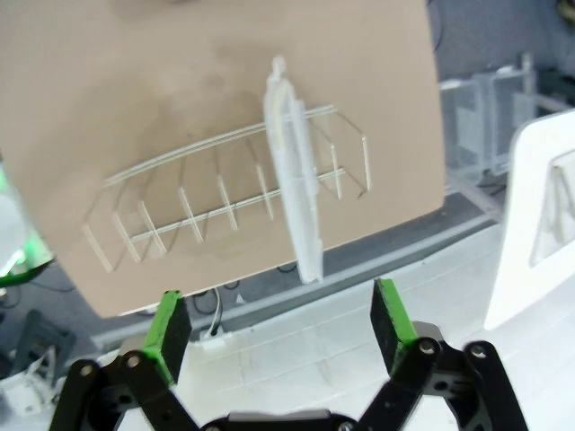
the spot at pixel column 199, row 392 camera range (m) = 1.467
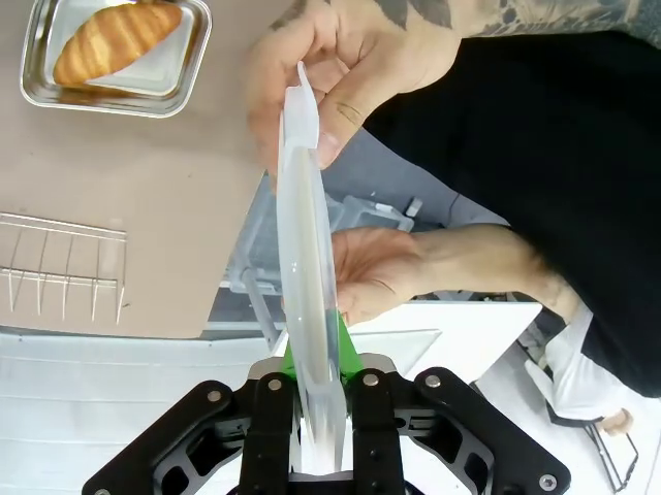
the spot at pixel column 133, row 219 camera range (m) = 0.431
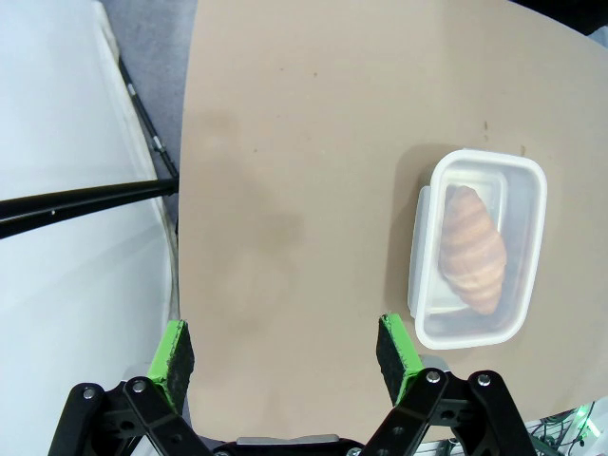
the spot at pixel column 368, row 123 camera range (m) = 0.329
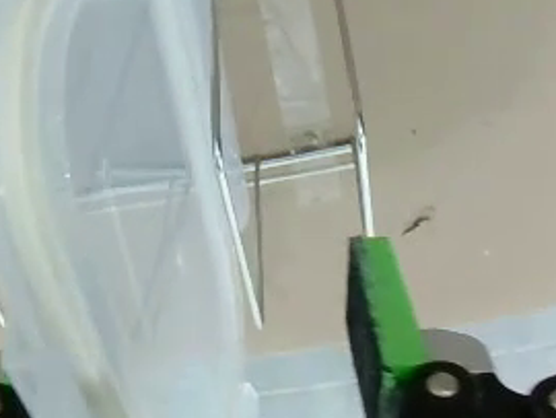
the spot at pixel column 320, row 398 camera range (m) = 1.574
